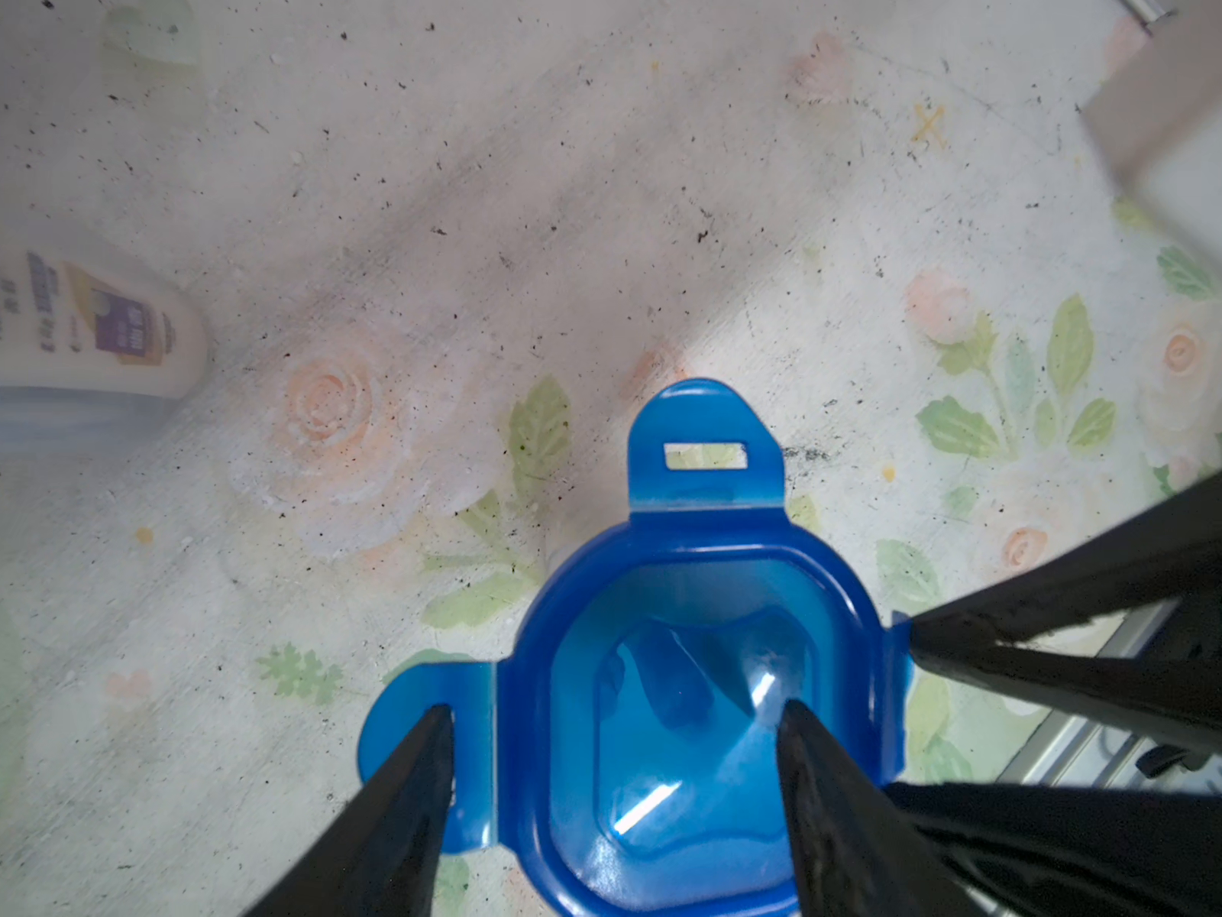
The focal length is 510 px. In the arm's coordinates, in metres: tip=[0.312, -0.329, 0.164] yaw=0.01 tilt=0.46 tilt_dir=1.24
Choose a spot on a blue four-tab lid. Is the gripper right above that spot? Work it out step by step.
Blue four-tab lid: pixel (699, 698)
Spot straight below the gripper: (620, 721)
Error right in the image: about 0.017 m
Error up in the image: about 0.003 m
Image right, in the arm's axes = (cos(yaw), sin(yaw)) = (cos(0.01), sin(0.01)) = (1.000, 0.010)
Image up, in the arm's axes = (-sin(yaw), cos(yaw)) = (-0.010, 1.000)
Move = error right * image right + error up * image up = 0.017 * (1.000, 0.010) + 0.003 * (-0.010, 1.000) = (0.017, 0.003) m
New position = tip + move = (0.312, -0.329) + (0.017, 0.003) = (0.329, -0.326) m
Length of the move = sqrt(0.017^2 + 0.003^2) = 0.017 m
Lined up (within 0.02 m)? 0.017 < 0.02, so yes
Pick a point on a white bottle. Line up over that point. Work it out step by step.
White bottle: pixel (56, 316)
Spot straight below the gripper: (620, 721)
Error right in the image: about -0.148 m
Error up in the image: about 0.082 m
Image right, in the arm's axes = (cos(yaw), sin(yaw)) = (cos(0.01), sin(0.01)) = (1.000, 0.010)
Image up, in the arm's axes = (-sin(yaw), cos(yaw)) = (-0.010, 1.000)
Move = error right * image right + error up * image up = -0.148 * (1.000, 0.010) + 0.082 * (-0.010, 1.000) = (-0.149, 0.081) m
New position = tip + move = (0.312, -0.329) + (-0.149, 0.081) = (0.163, -0.248) m
Length of the move = sqrt((-0.149)^2 + 0.081^2) = 0.170 m
Already lined up (within 0.02 m)? 0.170 >= 0.02, so no
